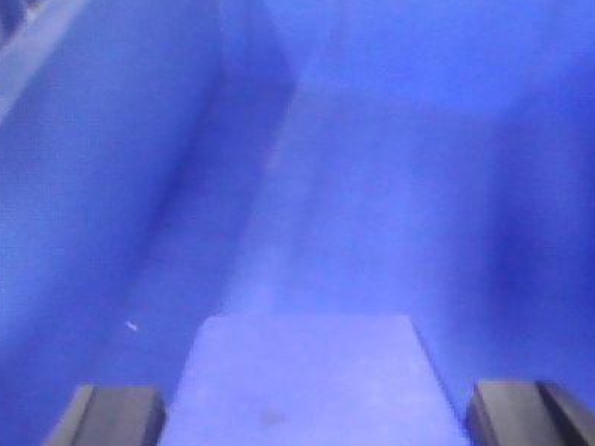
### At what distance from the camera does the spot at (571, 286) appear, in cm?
43.4 cm

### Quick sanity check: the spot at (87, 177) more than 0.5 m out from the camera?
no

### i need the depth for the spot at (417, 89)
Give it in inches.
21.0 in

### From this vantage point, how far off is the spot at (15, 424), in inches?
12.7 in

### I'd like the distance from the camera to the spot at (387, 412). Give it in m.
0.097 m

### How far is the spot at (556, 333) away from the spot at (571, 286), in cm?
3.6 cm

